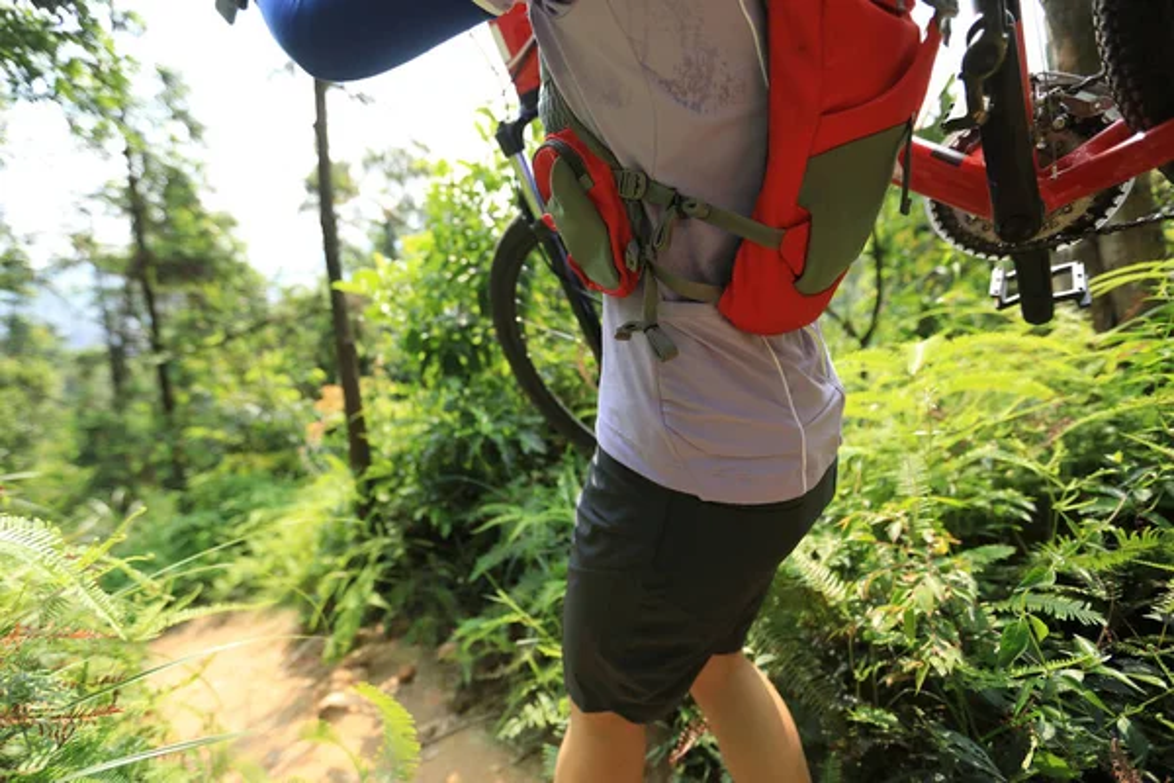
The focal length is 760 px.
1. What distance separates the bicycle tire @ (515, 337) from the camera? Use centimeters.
about 160.5 cm
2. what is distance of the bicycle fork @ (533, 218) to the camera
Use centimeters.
about 140.5 cm
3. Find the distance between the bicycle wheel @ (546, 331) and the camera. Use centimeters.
about 180.4 cm
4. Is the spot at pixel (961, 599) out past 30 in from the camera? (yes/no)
yes
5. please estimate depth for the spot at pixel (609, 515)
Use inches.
about 32.3 in
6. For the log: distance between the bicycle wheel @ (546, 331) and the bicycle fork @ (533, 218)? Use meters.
about 0.438 m
